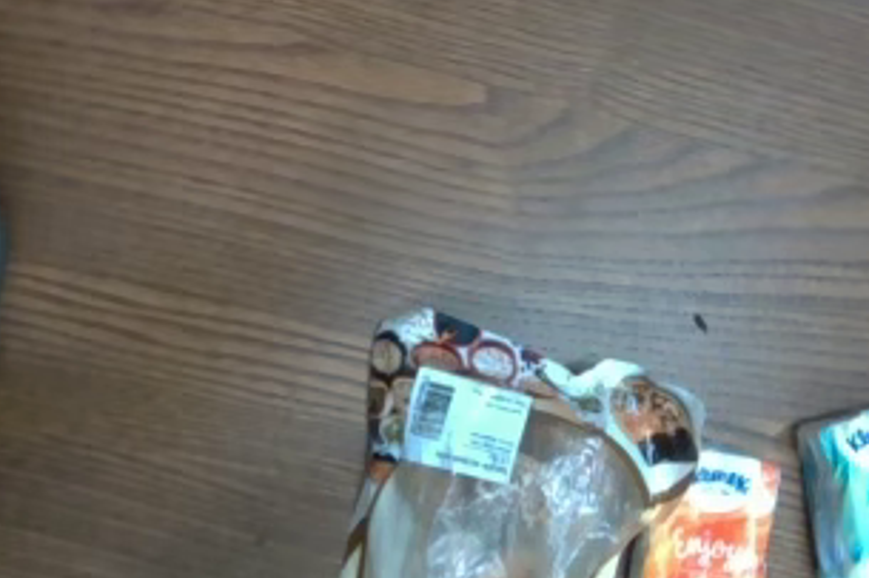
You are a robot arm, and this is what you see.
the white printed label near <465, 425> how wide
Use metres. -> 0.047m
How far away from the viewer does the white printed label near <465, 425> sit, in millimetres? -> 377mm
